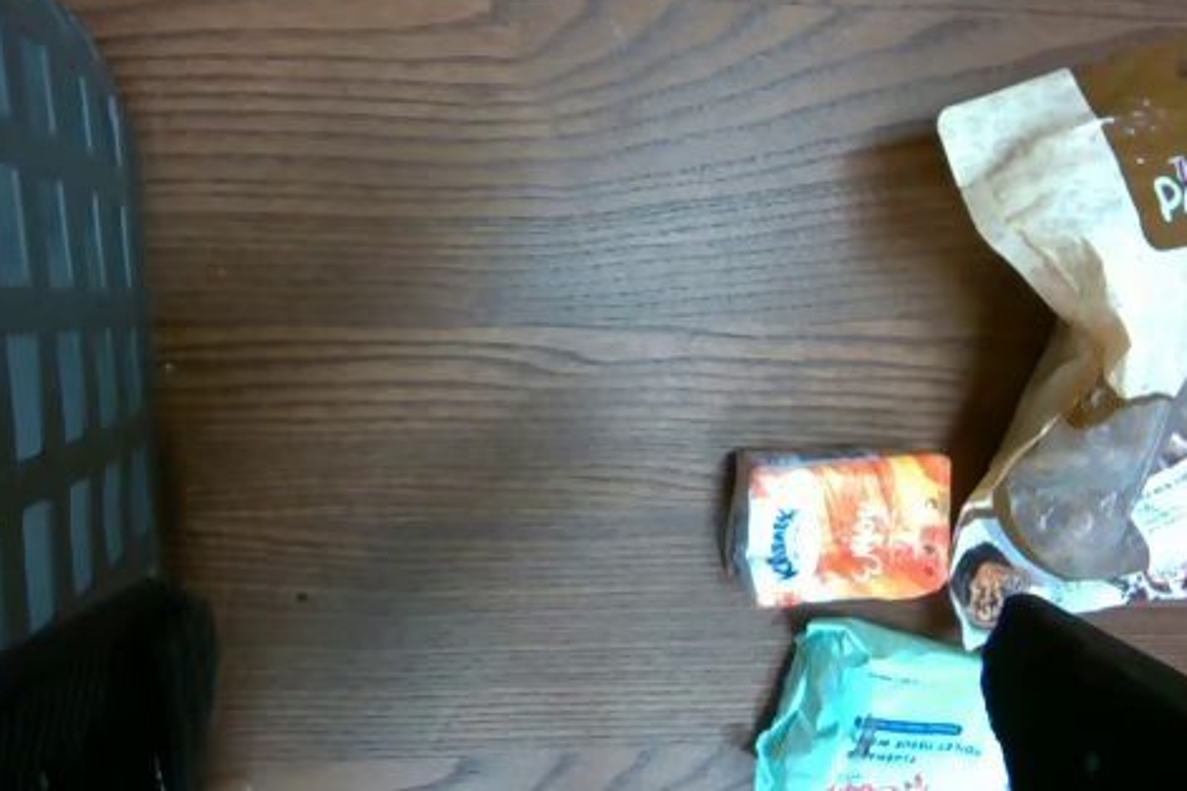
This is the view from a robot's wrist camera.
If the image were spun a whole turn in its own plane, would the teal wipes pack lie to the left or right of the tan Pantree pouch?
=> left
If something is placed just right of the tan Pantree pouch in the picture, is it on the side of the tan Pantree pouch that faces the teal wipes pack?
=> no
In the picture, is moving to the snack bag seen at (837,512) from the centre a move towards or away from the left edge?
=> away from
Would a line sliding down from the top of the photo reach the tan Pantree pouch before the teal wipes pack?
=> yes
